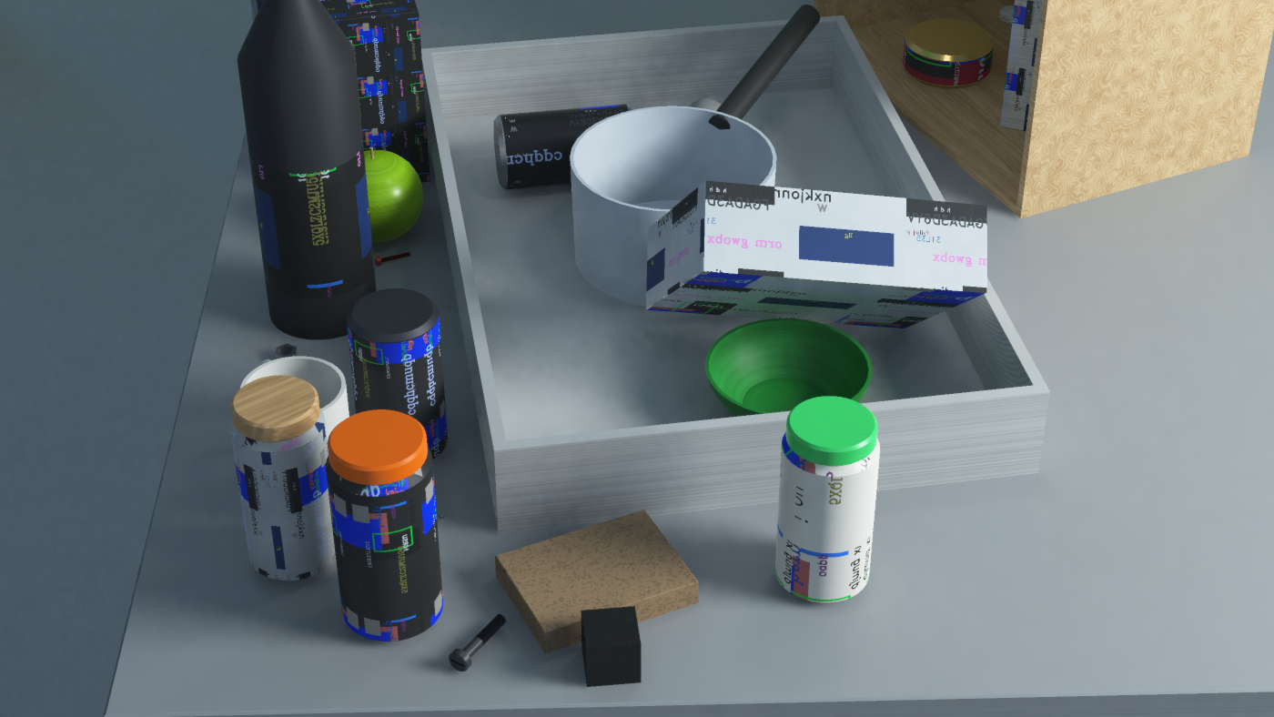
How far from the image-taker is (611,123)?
1.770 meters

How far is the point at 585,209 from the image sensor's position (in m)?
1.693

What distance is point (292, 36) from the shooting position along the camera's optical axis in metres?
1.533

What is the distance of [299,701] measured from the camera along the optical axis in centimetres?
135.0

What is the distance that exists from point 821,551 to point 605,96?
0.707m

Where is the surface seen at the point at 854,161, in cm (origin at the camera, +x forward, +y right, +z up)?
(189.4, 19.8, 17.9)

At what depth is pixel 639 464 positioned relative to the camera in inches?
57.82

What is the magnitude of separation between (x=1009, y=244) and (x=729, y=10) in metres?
0.496

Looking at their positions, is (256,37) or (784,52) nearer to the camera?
(256,37)

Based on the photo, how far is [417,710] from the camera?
4.414ft

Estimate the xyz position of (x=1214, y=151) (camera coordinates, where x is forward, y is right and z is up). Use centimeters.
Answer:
(188.5, 52.1, 18.7)

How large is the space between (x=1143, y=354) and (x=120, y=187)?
2163 mm

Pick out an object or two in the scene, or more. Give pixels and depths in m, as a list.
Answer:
- jar [283, 477]: 1.381 m

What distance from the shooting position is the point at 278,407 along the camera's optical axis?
1.375 metres

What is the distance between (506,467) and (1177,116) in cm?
74.6

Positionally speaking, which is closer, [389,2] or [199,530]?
[199,530]

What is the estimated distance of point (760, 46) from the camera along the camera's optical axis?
6.449 feet

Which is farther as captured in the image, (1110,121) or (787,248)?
(1110,121)
